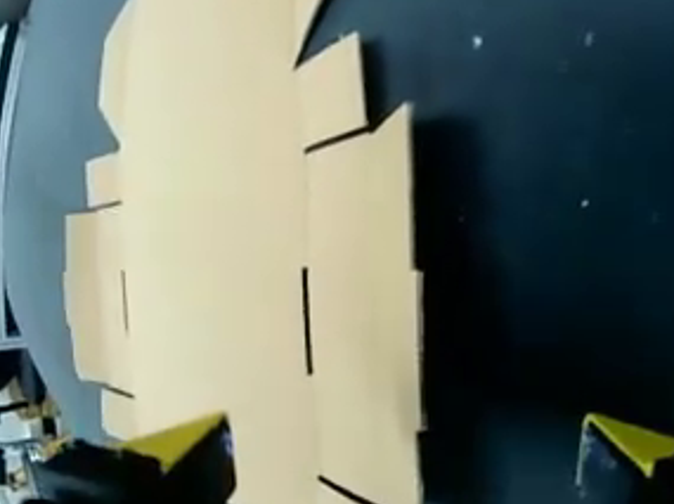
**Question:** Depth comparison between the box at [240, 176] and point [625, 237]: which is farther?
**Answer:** Farther: the box at [240, 176]

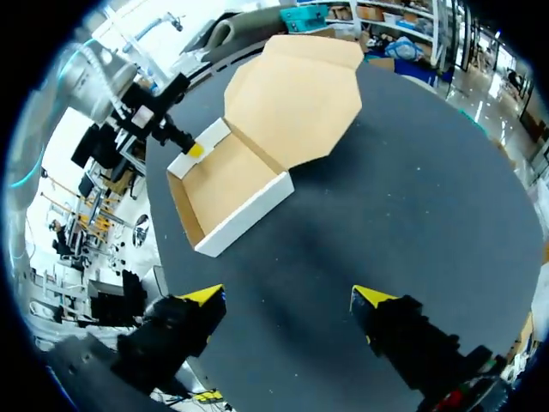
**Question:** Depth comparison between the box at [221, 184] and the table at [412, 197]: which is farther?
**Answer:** Farther: the box

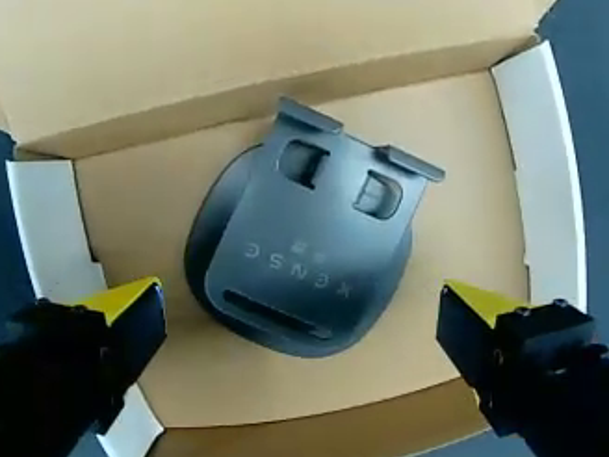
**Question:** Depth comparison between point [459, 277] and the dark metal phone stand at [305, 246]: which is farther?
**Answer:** Farther: point [459, 277]

